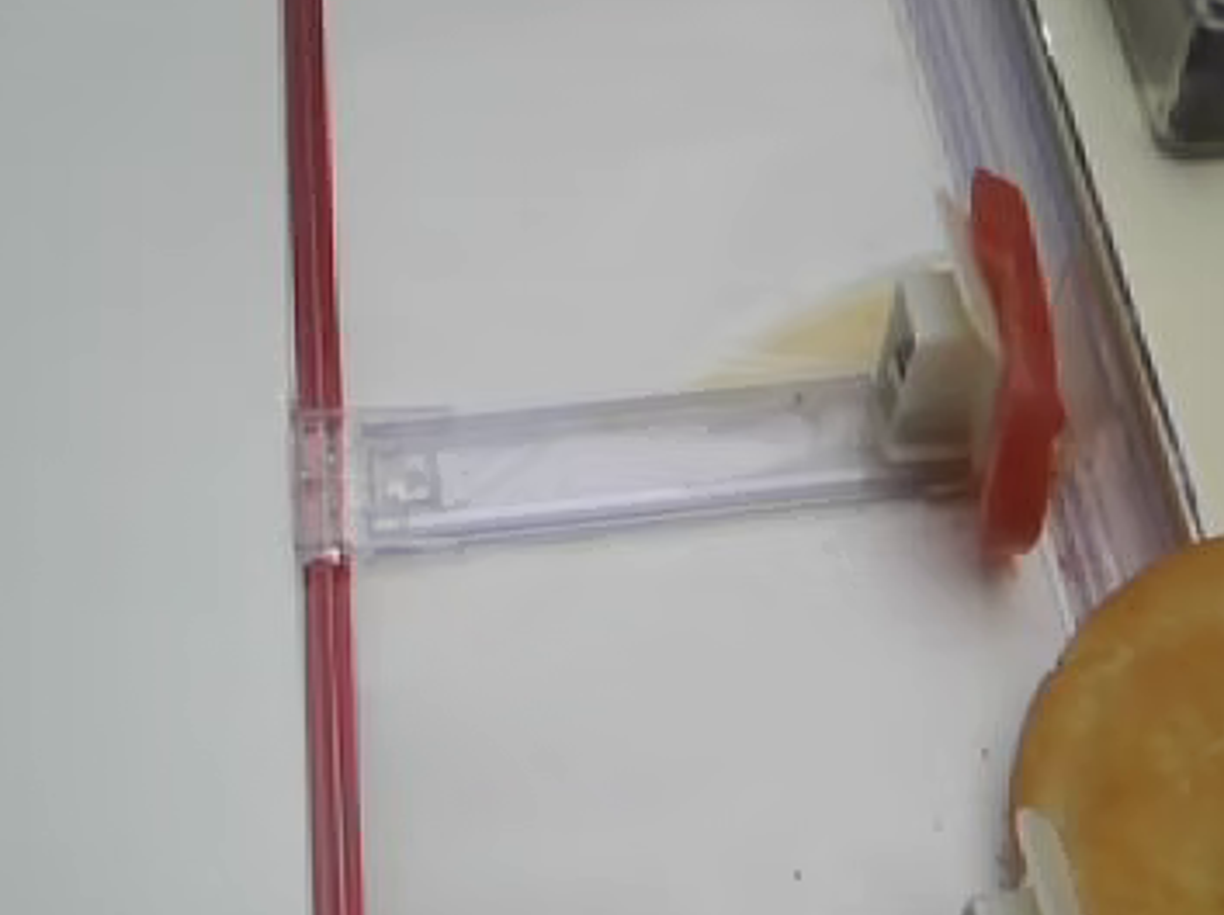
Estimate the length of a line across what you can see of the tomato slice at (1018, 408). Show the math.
Real span ≈ 8.1 cm
Endpoints: (1015, 184), (1021, 552)
Span in the image = √((1021 − 1015)² + (552 − 184)²) = 368 px
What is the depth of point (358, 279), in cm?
41.6
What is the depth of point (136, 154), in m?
0.435
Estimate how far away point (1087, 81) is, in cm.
44.0
